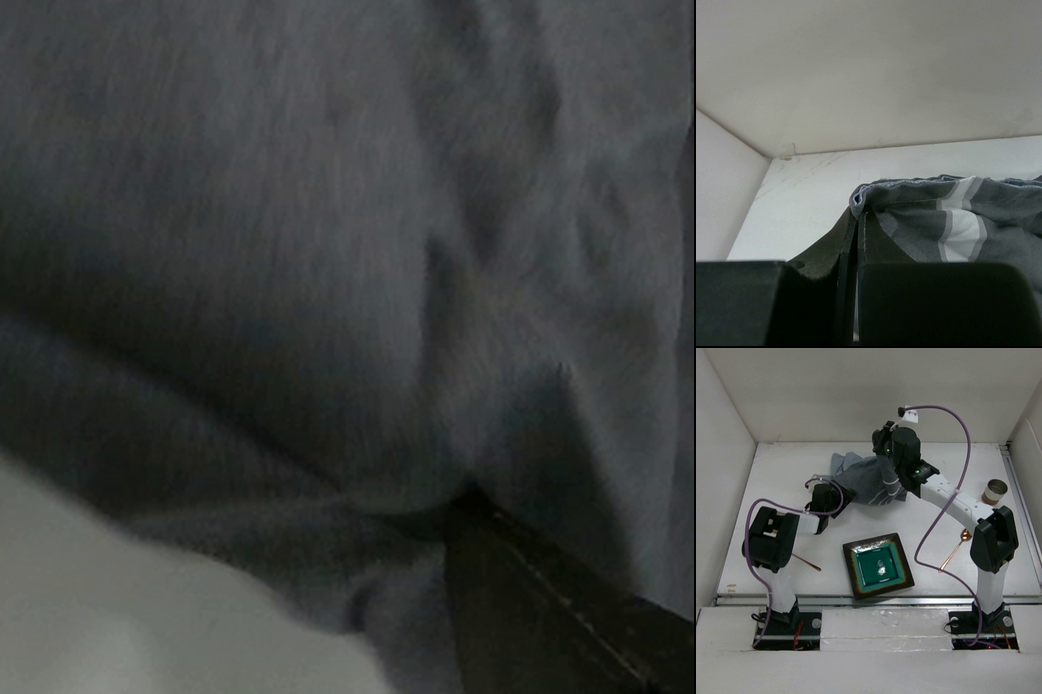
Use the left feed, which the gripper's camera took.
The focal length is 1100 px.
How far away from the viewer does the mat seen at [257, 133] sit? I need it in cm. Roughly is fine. Seen from the camera, the mat seen at [257, 133] lies at a depth of 16 cm.
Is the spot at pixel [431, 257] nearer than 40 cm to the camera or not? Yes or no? yes
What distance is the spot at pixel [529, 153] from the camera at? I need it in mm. The distance from the camera to the spot at pixel [529, 153] is 214 mm.
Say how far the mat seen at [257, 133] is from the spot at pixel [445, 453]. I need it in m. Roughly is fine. The segment joining the mat seen at [257, 133] and the spot at pixel [445, 453] has a length of 0.05 m.
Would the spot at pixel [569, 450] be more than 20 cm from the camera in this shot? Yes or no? no
